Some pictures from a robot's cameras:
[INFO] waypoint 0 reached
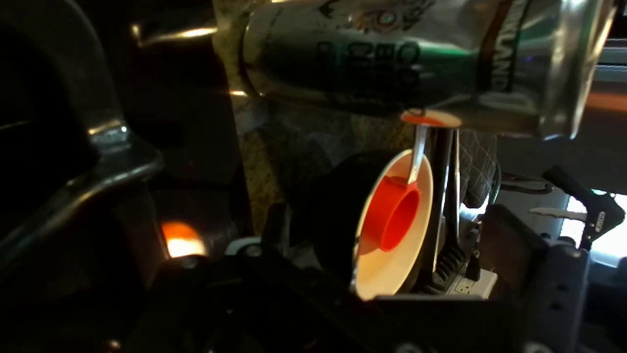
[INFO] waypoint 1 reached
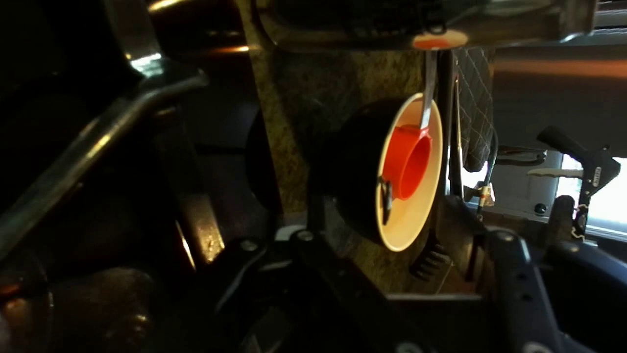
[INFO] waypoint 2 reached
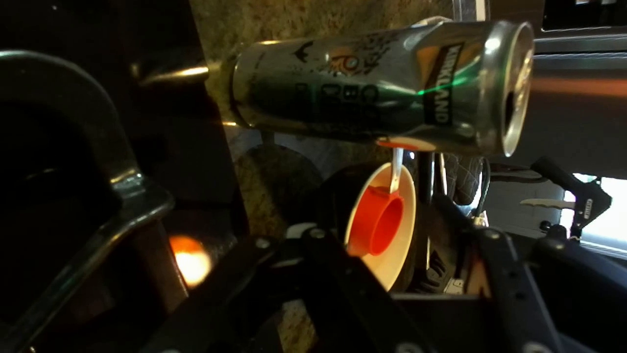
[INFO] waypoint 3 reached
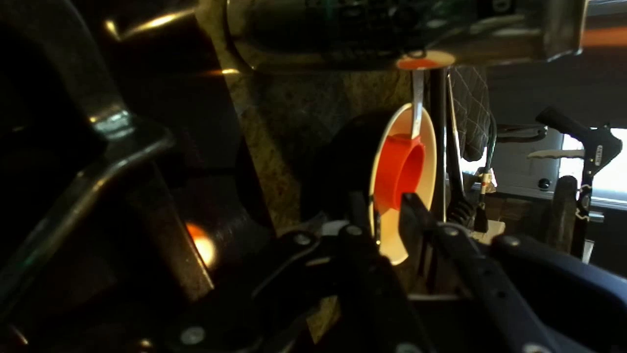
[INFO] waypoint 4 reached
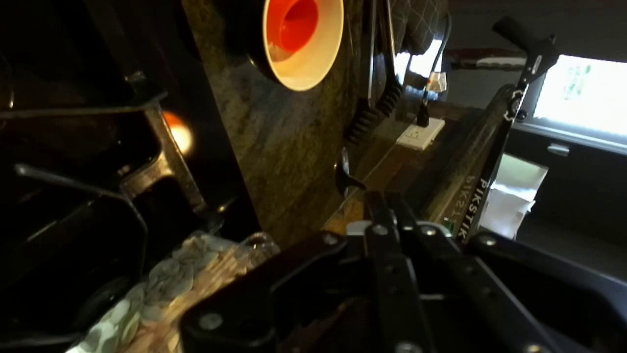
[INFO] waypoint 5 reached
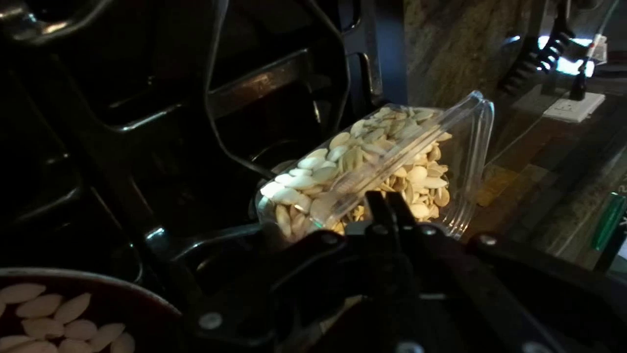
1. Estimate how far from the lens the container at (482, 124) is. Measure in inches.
9.5 inches from the camera.
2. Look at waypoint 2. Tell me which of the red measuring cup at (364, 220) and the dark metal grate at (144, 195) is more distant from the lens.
My answer is the red measuring cup.
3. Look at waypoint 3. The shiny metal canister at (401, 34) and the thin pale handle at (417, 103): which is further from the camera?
The thin pale handle, I'd say.
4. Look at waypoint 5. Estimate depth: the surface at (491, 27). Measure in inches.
17.8 inches or so.
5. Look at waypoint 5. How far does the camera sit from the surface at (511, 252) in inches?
Estimated at 4.4 inches.
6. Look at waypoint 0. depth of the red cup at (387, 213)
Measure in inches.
9.5 inches or so.
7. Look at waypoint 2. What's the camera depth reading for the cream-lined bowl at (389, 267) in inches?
Close to 11.9 inches.
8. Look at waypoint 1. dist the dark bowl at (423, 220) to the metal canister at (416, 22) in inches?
About 6.9 inches, straight-line.
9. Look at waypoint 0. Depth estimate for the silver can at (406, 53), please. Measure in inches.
Approximately 5.3 inches.
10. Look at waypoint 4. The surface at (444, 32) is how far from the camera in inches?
27.9 inches, roughly.
